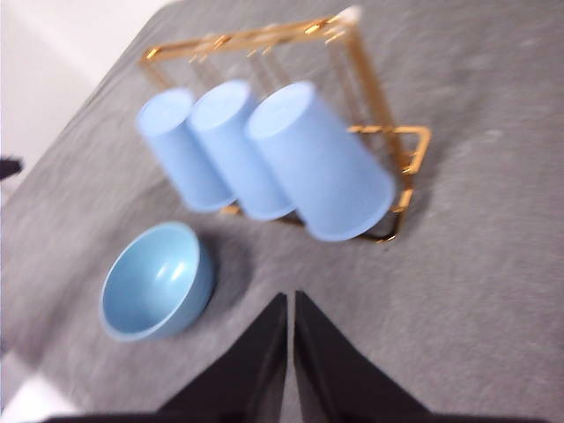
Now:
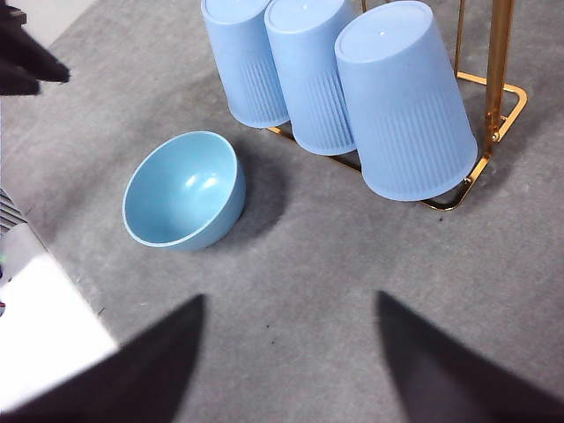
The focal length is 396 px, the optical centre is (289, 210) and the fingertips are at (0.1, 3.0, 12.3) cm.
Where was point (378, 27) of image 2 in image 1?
[276, 107]
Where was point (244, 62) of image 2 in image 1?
[185, 158]
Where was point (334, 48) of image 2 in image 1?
[250, 131]
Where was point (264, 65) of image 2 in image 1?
[202, 157]
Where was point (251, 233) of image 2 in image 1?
[226, 306]
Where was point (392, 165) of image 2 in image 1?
[324, 210]
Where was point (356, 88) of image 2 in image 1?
[274, 156]
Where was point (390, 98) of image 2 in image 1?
[302, 157]
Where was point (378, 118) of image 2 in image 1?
[299, 175]
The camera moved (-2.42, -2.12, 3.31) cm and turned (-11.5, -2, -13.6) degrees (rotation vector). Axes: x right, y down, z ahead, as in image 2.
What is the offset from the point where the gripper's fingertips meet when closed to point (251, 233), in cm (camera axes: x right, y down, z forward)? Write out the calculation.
In image 1: (226, 306)
Lens distortion: small
Without the rotation = (226, 306) rotated by (11.5, 2, 13.6) degrees = (230, 210)
Shift in y = 210 - 233 = -23 px
Pixels from centre = 210 - 210 = 0 px
Depth = (focal length * move down - pixels from centre * move ahead) / shift = (396 * (-2.12) - 0 * 3.31) / (-23) = (-839.52 - 0) / (-23) = -839.52 / (-23) = 36.5 cm
Right of the camera = (x - centre x) * depth / focal length = (251 - 289) * 36.5 / 396 = -3.5 cm
Down from the camera = (y - centre y) * depth / focal length = (233 - 210) * 36.5 / 396 = 2.1 cm
From the fingertips = (right, down, depth) - fingertips = (-3.5, 2.1, 36.5) - (0.1, 3.0, 12.3) = (-3.6, -0.9, 24.2) cm
Would the fingertips close on that exact spot? no
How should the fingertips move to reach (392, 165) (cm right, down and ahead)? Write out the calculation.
In image 1: (324, 210)
Lens distortion: small
Without the rotation = (324, 210) rotated by (11.5, 2, 13.6) degrees = (347, 140)
Shift in x = 347 - 392 = -45 px
Pixels from centre = 347 - 289 = 58 px
Depth = (focal length * move right - pixels from centre * move ahead) / shift = (396 * (-2.42) - 58 * 3.31) / (-45) = (-958.32 - 191.98) / (-45) = -1150.3 / (-45) = 25.6 cm
Right of the camera = (x - centre x) * depth / focal length = (392 - 289) * 25.6 / 396 = 6.7 cm
Down from the camera = (y - centre y) * depth / focal length = (165 - 210) * 25.6 / 396 = -2.9 cm
From the fingertips = (right, down, depth) - fingertips = (6.7, -2.9, 25.6) - (0.1, 3.0, 12.3) = (6.6, -5.9, 13.3) cm
Would the fingertips close on that exact spot? no
